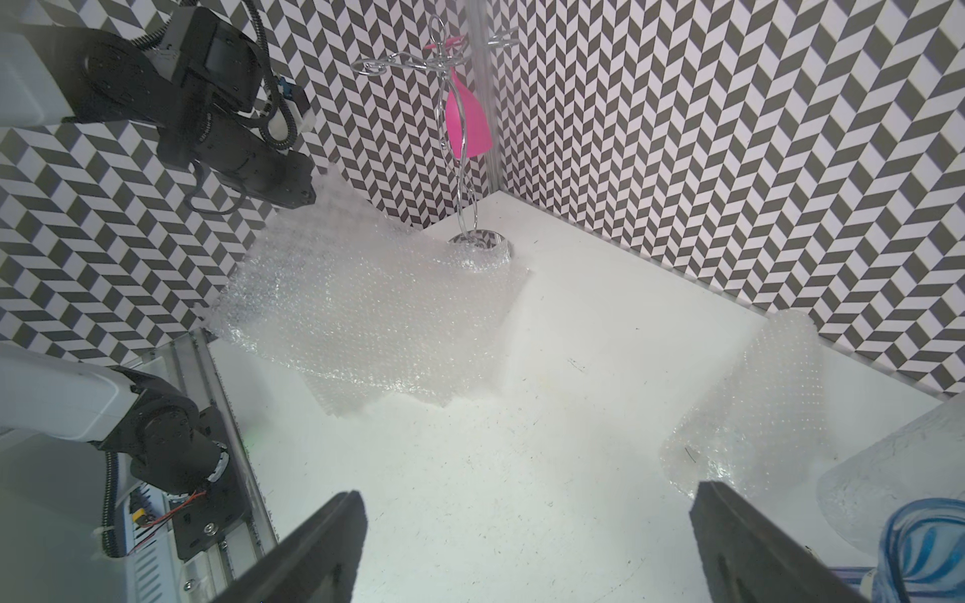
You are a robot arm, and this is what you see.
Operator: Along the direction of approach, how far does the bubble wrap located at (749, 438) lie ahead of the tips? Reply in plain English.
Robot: Roughly 21.7 centimeters.
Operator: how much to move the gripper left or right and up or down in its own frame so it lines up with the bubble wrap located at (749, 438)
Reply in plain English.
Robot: Shift 27.6 centimeters to the right and 19.9 centimeters down.
